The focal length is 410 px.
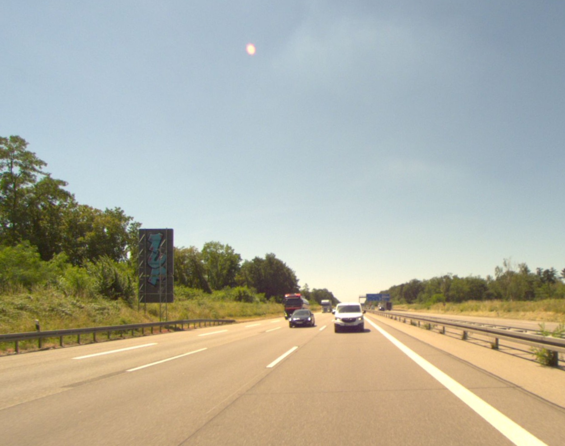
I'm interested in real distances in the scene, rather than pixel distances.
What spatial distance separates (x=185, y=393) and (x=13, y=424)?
2.69 metres

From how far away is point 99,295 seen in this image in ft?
116

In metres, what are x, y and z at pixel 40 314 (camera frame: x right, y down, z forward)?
(-13.10, 5.32, 24.90)

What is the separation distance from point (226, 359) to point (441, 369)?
23.9 ft

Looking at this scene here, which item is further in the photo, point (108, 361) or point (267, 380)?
point (108, 361)

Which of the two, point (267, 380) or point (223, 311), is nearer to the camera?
point (267, 380)

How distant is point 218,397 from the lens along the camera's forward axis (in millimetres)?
7640

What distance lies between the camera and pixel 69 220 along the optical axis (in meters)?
67.1

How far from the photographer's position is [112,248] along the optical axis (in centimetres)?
6482

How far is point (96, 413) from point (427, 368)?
723 centimetres

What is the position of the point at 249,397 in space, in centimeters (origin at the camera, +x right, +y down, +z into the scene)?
(-60, 327, 747)

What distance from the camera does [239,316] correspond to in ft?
182

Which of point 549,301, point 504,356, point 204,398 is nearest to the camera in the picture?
point 204,398

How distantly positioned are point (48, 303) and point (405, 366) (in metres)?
23.2

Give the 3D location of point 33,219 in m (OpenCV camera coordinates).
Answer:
(-30.21, 0.40, 58.95)

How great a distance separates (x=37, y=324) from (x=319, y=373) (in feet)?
52.1

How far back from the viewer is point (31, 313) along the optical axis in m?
24.5

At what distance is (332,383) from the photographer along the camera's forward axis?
8.32m

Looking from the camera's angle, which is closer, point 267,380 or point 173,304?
point 267,380

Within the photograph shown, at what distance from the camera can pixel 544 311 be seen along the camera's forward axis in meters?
47.5

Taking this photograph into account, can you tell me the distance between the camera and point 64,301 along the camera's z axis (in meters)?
28.7

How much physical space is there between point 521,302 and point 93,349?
62149 mm

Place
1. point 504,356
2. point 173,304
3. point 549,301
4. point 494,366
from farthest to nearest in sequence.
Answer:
point 549,301 → point 173,304 → point 504,356 → point 494,366
